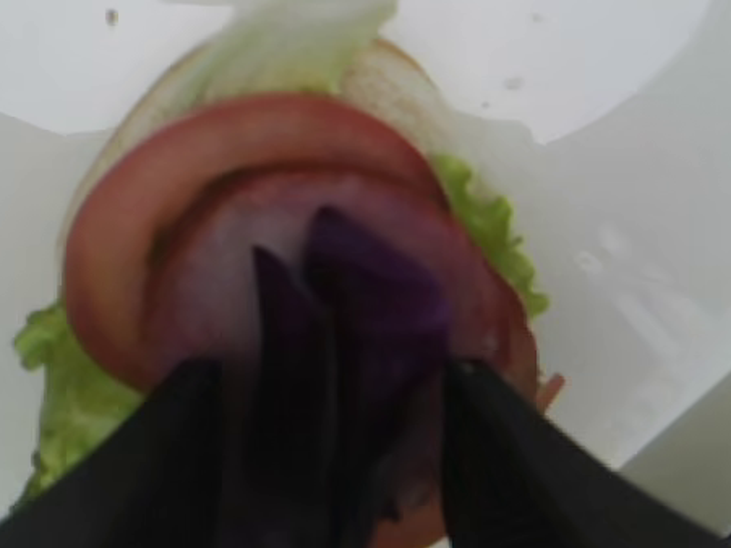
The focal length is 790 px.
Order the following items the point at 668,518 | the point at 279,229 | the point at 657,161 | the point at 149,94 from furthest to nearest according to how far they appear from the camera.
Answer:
the point at 657,161 > the point at 149,94 > the point at 279,229 > the point at 668,518

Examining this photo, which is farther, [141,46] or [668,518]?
[141,46]

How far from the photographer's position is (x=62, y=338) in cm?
13.0

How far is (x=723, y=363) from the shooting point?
179 millimetres

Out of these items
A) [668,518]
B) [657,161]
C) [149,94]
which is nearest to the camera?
[668,518]

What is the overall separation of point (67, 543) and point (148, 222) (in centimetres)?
5.9

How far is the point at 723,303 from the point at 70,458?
133 mm

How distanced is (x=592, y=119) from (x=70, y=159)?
0.099 metres

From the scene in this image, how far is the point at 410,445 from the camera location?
124 millimetres

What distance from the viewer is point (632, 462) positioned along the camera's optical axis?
0.187 meters

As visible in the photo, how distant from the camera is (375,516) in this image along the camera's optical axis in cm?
12.3

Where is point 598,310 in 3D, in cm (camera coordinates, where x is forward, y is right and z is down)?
(17.0, 4.9, 0.8)

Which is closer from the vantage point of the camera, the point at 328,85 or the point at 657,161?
the point at 328,85

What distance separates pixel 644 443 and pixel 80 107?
0.461 feet

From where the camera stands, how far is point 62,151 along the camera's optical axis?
0.146 m

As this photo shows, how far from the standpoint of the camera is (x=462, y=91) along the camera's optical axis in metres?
0.149

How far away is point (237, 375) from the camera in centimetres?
11.9

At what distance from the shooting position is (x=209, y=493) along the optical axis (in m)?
0.111

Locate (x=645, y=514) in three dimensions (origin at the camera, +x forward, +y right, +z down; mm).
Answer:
(78, 26, 23)

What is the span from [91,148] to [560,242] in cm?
9.4

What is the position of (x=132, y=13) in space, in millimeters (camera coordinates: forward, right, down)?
(138, -41, -46)

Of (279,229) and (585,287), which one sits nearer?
(279,229)
